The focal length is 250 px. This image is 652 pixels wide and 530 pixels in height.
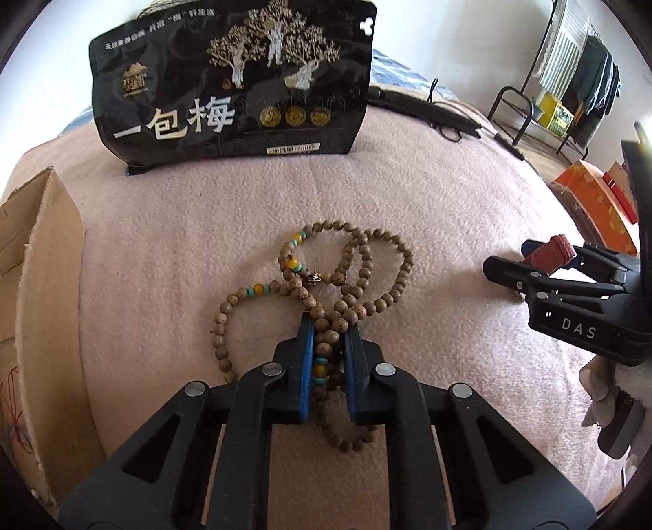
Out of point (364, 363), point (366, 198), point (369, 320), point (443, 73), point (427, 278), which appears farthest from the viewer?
point (443, 73)

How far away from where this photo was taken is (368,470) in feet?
0.284

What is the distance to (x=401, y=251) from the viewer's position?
15.9cm

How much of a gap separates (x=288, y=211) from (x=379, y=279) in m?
0.076

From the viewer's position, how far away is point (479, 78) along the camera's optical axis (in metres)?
1.291

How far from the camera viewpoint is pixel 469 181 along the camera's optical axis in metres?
0.235

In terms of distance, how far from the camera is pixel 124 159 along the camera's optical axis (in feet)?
0.530

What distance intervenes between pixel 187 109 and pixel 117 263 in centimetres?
12.6

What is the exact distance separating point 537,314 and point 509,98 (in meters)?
2.140

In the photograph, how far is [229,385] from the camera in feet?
0.236

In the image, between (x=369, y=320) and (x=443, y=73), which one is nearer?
(x=369, y=320)

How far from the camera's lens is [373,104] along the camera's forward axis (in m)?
0.308

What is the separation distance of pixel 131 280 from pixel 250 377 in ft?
0.376

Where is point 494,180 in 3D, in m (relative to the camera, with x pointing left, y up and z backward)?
(-0.207, 0.094, -0.251)

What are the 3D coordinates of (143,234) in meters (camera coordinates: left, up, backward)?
(0.129, 0.016, -0.142)

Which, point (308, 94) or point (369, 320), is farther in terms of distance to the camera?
point (308, 94)

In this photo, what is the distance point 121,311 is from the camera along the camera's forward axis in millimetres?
110

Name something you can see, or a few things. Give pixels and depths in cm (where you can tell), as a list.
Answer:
- cardboard box (44, 285)
- wooden bead string (326, 277)
- black snack bag (232, 82): 14.6 cm
